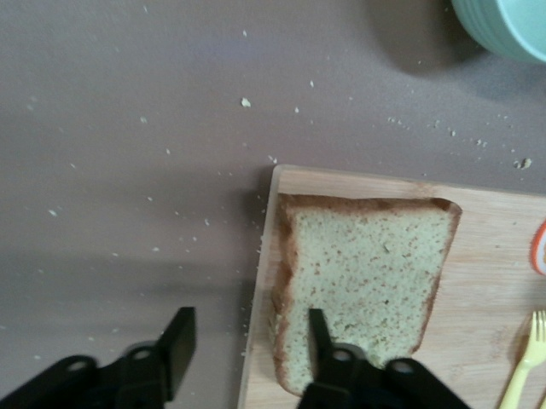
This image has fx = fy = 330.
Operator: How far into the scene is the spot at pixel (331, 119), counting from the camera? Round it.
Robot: about 8 in
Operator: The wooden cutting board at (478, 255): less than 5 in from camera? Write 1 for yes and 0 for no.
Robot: 0
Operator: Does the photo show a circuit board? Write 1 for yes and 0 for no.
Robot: 0
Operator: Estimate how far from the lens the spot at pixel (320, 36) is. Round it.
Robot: about 7 in
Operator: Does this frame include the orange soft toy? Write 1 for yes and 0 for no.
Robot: 0
